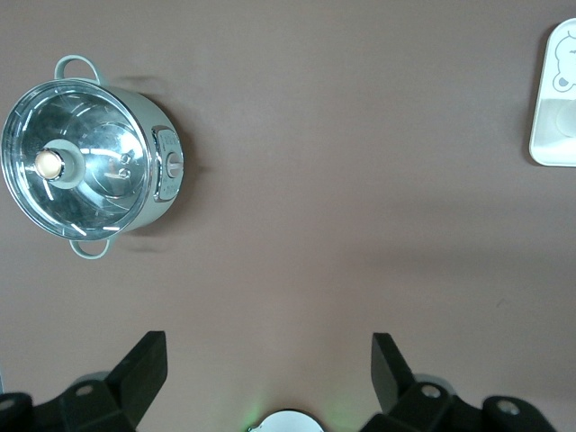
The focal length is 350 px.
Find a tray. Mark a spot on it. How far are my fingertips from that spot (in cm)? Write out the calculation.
Where the fingertips would meet: pixel (268, 351), depth: about 16.4 cm
Tray: pixel (554, 100), depth: about 55.6 cm
Forward = object depth - fingertip depth = 55.6 - 16.4 = 39.2 cm
Right of the fingertips: about 43.5 cm
Down from the fingertips: about -25.4 cm
Distance = sqrt(forward^2 + right^2 + down^2) = sqrt(39.2^2 + 43.5^2 + (-25.4)^2) = 63.8 cm
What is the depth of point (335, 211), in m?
0.629
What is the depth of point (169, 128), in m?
0.573
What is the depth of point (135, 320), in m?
0.714
